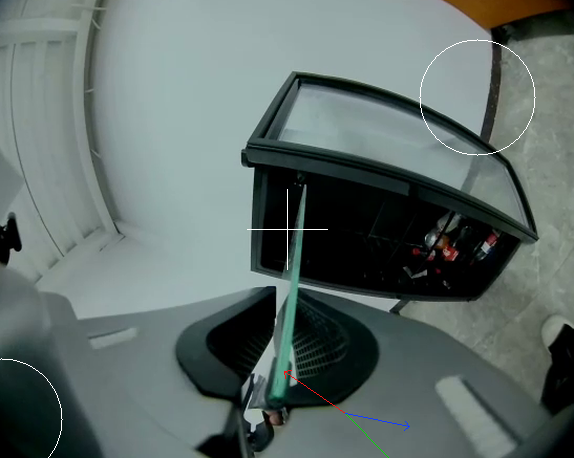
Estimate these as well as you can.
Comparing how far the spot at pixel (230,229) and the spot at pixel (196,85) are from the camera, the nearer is the spot at pixel (196,85).
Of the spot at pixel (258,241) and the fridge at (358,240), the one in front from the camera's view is the spot at pixel (258,241).
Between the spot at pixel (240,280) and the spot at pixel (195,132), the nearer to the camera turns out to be the spot at pixel (195,132).
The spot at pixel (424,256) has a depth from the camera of 53.6 cm.
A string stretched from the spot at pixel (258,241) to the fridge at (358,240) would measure 45.6 cm.
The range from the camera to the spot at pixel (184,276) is 107.0 cm.
